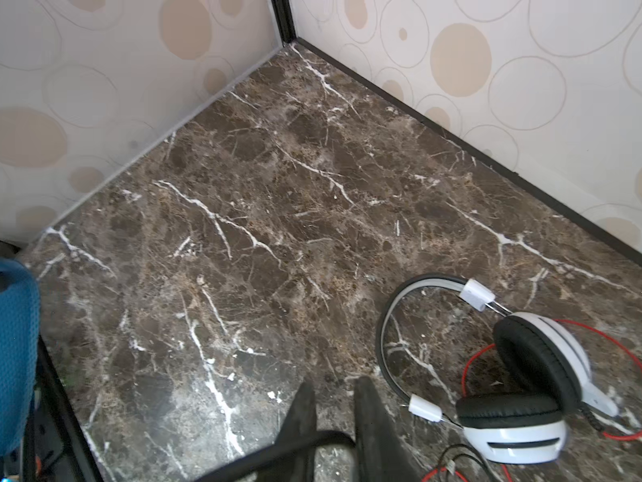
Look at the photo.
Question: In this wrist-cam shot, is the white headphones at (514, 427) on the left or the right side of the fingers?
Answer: Right.

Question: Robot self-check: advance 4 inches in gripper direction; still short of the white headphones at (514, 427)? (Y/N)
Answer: N.

